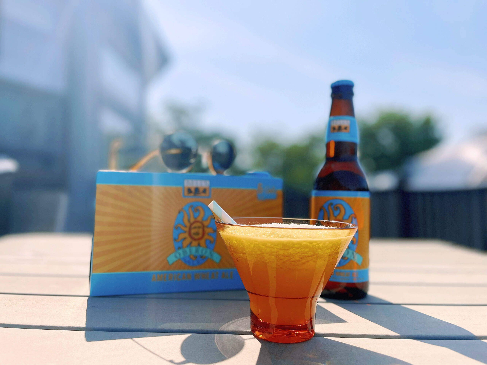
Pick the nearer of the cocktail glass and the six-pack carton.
The cocktail glass.
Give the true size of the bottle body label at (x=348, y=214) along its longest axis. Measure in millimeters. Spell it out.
Ninety-six millimetres.
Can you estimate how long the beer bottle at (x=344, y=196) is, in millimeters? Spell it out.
Two hundred twenty-five millimetres.
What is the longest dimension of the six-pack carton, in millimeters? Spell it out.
Two hundred fourteen millimetres.
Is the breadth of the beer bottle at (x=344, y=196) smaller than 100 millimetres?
Yep.
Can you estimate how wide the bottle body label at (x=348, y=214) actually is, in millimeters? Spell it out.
Fifty-nine millimetres.
